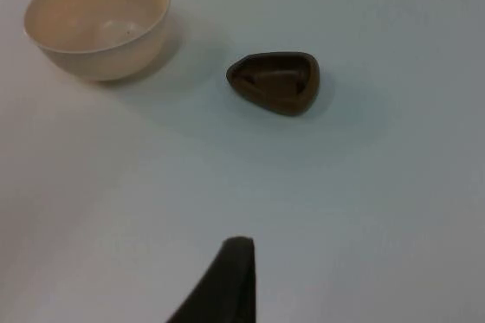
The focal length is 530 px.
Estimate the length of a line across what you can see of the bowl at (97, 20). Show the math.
True span ~ 13.8 cm
Edge pixels: (24, 22), (164, 22)
Apparent span = 164 - 24 = 140 px
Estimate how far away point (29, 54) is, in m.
0.599
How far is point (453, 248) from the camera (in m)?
0.416
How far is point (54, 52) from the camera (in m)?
0.498
